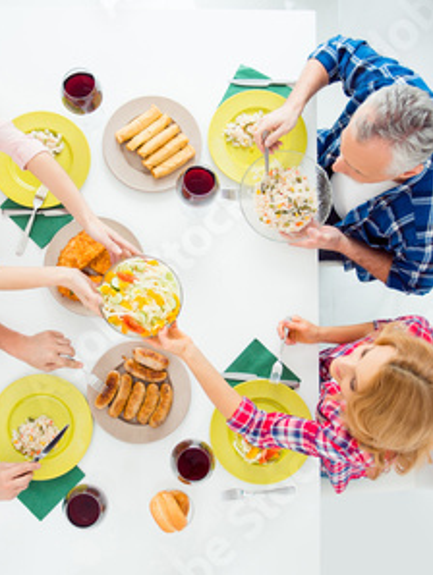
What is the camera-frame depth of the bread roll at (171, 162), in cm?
180.5
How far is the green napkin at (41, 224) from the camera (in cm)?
182.8
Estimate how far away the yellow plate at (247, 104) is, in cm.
185.0
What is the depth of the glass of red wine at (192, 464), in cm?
168.3
